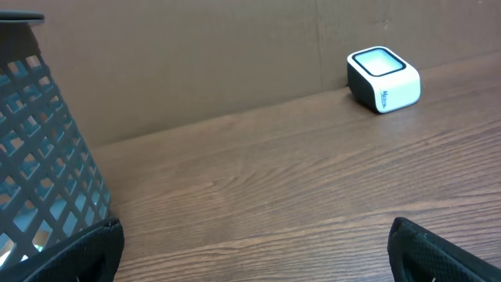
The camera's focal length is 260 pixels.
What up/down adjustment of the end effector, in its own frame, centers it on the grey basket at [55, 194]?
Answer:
76 mm down
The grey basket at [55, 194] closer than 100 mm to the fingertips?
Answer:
nope
